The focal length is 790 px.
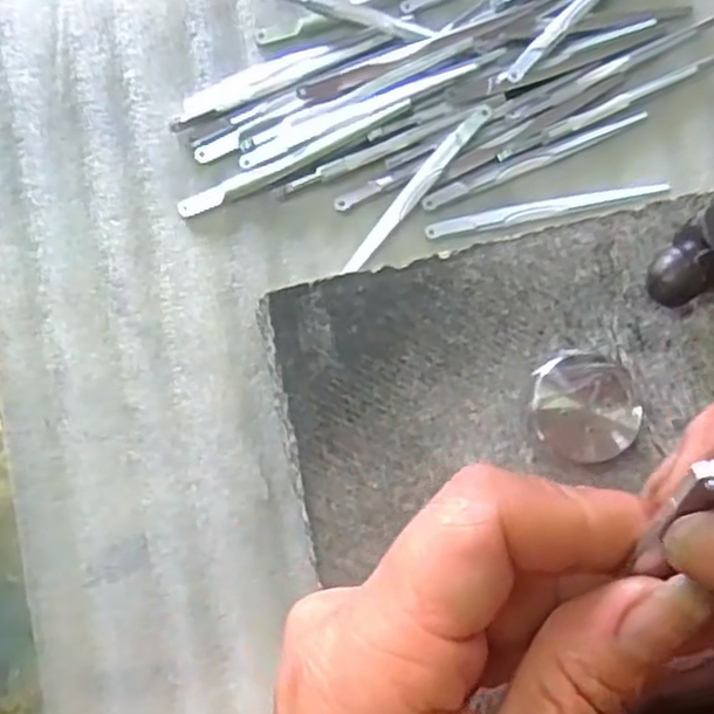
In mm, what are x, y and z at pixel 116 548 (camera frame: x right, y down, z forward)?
(-94, 75, 308)

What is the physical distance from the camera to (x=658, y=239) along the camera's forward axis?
10.54 inches

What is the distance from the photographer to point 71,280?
0.32 m

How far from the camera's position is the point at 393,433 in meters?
0.26

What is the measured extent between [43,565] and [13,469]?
0.04 meters

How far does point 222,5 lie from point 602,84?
0.540ft

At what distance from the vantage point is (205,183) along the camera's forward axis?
326 mm

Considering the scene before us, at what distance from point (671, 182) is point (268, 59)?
0.18 meters

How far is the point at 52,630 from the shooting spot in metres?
0.30

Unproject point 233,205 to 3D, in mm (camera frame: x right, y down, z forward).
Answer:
(-51, -62, 323)

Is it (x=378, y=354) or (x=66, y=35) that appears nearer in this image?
(x=378, y=354)

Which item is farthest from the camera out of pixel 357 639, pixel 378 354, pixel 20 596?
pixel 20 596

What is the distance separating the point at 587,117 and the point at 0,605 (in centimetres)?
30.7

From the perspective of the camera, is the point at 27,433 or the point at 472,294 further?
the point at 27,433

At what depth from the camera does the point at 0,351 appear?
31.8 cm

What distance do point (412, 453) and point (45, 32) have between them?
239mm

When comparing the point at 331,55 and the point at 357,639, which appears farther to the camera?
the point at 331,55

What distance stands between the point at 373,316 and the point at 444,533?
132mm

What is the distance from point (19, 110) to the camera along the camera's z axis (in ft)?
1.08

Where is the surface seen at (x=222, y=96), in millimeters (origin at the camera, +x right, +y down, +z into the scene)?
(-56, -108, 328)

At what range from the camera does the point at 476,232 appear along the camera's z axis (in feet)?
1.06

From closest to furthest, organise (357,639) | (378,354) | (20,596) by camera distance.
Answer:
(357,639) < (378,354) < (20,596)

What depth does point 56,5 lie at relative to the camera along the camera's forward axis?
1.106 ft
